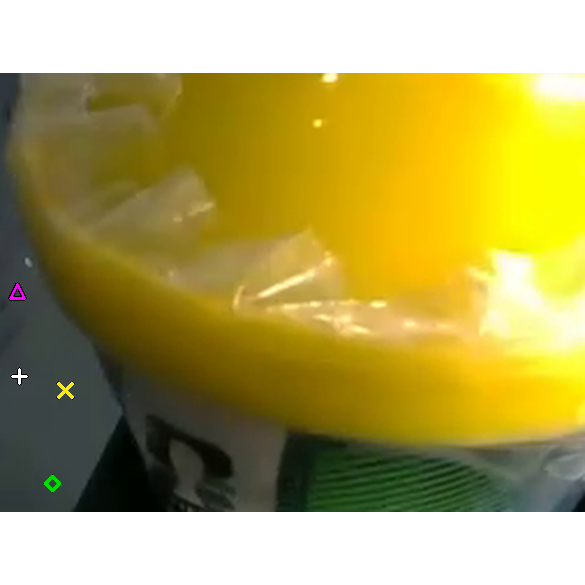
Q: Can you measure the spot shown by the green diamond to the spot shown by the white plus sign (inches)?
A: 2
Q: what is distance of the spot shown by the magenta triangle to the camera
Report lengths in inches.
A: 13
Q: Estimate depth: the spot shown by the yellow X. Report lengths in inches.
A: 12
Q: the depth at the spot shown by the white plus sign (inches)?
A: 12
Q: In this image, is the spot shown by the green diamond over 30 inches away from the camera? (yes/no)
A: No
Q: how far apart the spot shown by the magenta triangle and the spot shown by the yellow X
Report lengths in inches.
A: 2
